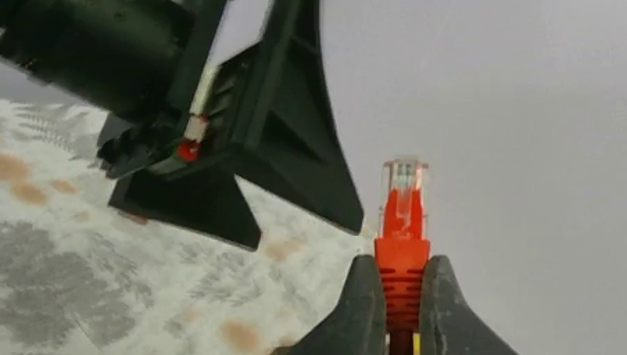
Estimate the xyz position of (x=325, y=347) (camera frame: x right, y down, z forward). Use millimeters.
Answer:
(2, 25, 87)

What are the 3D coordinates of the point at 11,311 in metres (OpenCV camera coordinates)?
(-0.225, 0.102, 0.489)

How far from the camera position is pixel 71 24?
238 mm

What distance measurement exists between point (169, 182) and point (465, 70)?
23.70 inches

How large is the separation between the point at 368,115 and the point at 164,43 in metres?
0.702

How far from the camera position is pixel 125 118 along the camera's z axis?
26.8cm

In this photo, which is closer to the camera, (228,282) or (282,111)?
(282,111)

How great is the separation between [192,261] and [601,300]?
0.498 metres

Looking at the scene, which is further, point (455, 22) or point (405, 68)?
point (405, 68)

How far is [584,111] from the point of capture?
724mm

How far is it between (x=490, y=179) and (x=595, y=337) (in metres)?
0.251

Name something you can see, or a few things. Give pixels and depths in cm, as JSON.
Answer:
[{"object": "red plug", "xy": [401, 218], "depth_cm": 13.9}]

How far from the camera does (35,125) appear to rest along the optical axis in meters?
0.702

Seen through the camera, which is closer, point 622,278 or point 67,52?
point 67,52

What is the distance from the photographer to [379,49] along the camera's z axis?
91.8 cm

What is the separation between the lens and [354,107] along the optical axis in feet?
3.128

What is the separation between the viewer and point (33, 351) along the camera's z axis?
469 millimetres

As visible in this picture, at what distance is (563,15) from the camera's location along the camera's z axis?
0.739m
